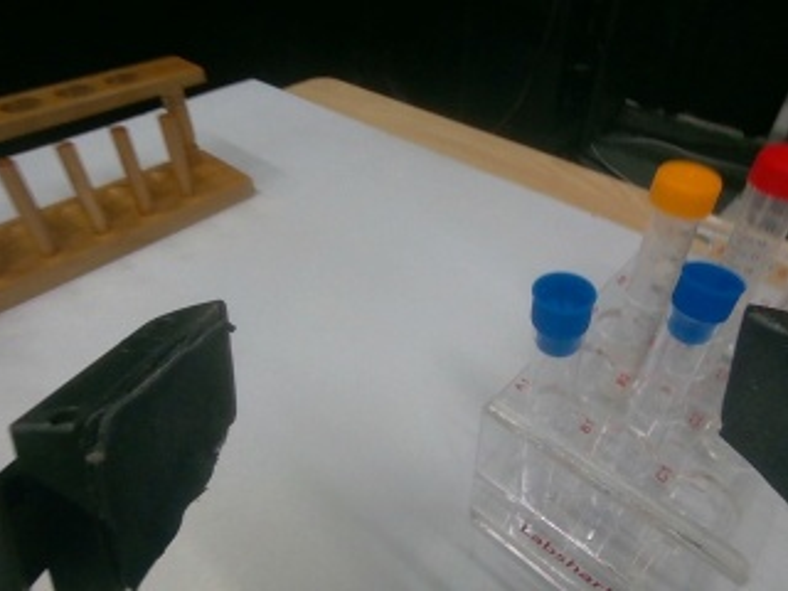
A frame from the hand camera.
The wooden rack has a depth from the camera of 30.6 centimeters.
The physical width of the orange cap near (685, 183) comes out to 2.0 centimeters.
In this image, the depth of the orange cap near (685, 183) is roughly 17.3 centimeters.
